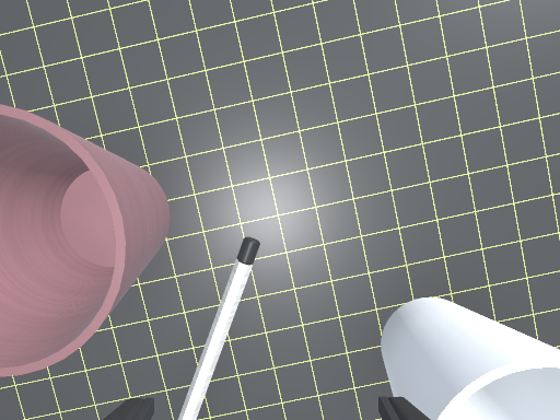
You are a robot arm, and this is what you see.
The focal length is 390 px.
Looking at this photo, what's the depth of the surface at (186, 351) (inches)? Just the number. 8.7
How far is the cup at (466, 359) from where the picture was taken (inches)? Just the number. 5.2
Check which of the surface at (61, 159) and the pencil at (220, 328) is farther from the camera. pencil at (220, 328)
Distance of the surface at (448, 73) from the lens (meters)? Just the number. 0.206
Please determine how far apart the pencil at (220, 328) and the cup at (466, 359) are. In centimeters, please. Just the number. 12.3
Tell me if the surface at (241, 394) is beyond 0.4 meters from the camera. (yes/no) No
